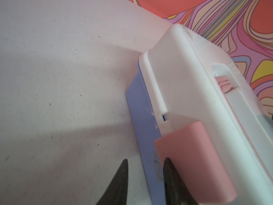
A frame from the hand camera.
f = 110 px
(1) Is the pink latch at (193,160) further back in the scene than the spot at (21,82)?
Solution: No.
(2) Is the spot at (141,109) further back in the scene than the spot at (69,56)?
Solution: No.
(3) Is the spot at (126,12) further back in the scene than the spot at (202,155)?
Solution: Yes.
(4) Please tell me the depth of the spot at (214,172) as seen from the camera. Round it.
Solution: 3 in.
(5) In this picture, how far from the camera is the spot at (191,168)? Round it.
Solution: 3 in.
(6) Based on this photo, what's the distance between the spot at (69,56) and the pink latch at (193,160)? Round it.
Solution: 8 in.
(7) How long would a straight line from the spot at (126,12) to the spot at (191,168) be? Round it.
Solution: 16 in.
